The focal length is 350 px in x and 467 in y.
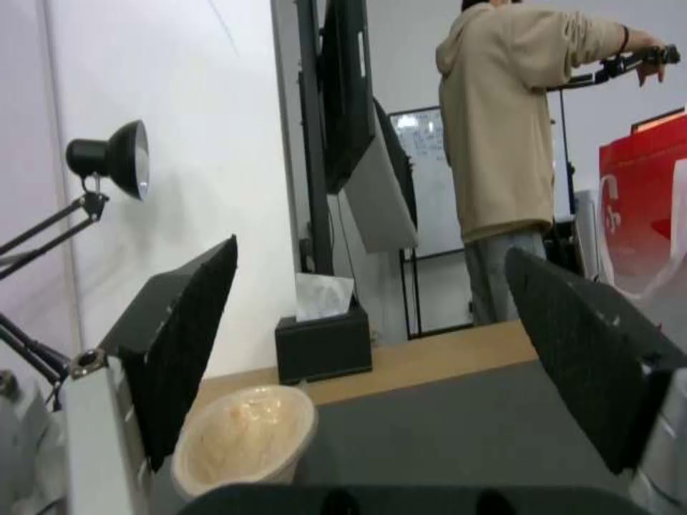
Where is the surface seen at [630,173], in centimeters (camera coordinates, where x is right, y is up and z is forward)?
(39.5, 8.8, 47.3)

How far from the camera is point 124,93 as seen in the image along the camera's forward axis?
859 millimetres

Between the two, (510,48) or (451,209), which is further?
(451,209)

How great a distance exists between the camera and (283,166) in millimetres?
892

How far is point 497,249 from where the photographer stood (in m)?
1.315

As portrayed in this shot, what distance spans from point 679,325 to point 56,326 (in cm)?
120.9

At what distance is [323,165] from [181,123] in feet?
1.299

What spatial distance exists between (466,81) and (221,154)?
93.6cm

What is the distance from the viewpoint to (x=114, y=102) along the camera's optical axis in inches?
33.75

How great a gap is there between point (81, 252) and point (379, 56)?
2866 mm

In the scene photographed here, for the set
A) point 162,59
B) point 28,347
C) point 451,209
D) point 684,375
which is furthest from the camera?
point 451,209

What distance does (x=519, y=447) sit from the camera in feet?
1.452

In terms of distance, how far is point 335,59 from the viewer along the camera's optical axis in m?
0.974

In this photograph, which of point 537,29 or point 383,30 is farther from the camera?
point 383,30

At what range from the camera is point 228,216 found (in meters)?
0.882

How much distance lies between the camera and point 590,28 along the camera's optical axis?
1.107m

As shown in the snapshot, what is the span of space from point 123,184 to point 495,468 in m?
0.741

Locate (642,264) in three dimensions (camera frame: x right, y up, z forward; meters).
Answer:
(0.416, -0.006, 0.478)

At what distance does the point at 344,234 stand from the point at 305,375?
2.356 m

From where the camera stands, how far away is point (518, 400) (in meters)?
0.549

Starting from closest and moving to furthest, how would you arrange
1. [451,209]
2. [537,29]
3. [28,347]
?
[28,347]
[537,29]
[451,209]

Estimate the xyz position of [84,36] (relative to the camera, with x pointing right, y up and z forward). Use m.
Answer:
(-0.644, 0.414, 0.851)
